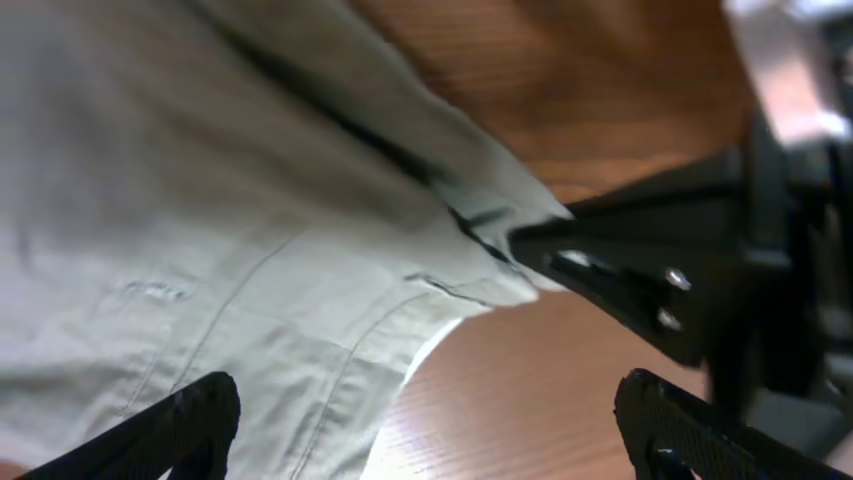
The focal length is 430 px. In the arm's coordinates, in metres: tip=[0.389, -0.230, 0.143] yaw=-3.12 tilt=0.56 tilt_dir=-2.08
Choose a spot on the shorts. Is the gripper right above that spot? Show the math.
Shorts: pixel (200, 240)
Where the gripper would land: (344, 307)
Error right in the picture ~ -0.072 m
Error up in the picture ~ 0.036 m
Picture right, in the arm's axes = (cos(yaw), sin(yaw)) = (cos(-3.12), sin(-3.12)) = (-1.000, -0.022)
Picture up, in the arm's axes = (-sin(yaw), cos(yaw)) = (0.022, -1.000)
Move = error right * picture right + error up * picture up = -0.072 * (-1.000, -0.022) + 0.036 * (0.022, -1.000) = (0.073, -0.034) m
Target = tip + move = (0.389, -0.230) + (0.073, -0.034) = (0.462, -0.264) m
Distance to move = sqrt(0.073**2 + (-0.034)**2) = 0.081 m
Lined up (within 0.02 m)? 0.081 >= 0.02, so no
